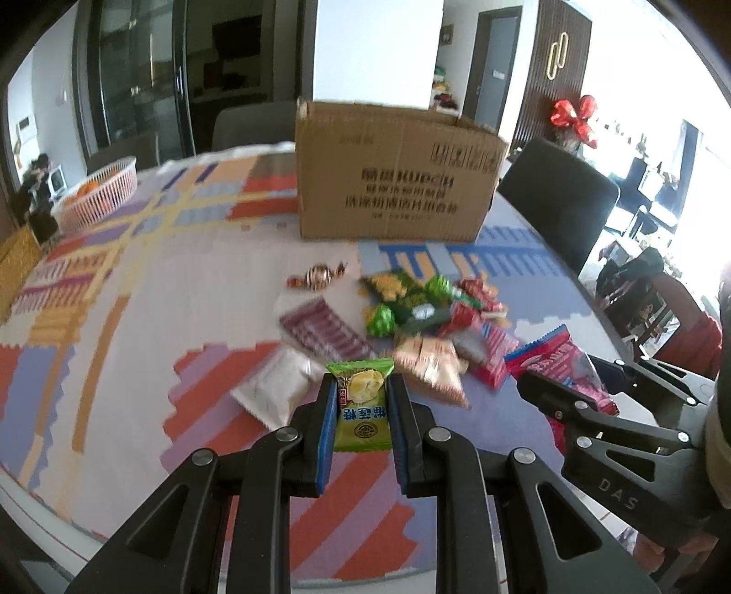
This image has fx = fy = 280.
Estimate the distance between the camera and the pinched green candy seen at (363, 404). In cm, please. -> 10.4 centimeters
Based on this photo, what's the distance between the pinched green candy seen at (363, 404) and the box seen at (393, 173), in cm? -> 24.4 centimeters
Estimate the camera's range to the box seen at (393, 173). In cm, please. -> 26.7 centimeters
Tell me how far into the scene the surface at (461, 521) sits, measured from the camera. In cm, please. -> 4.2 centimeters
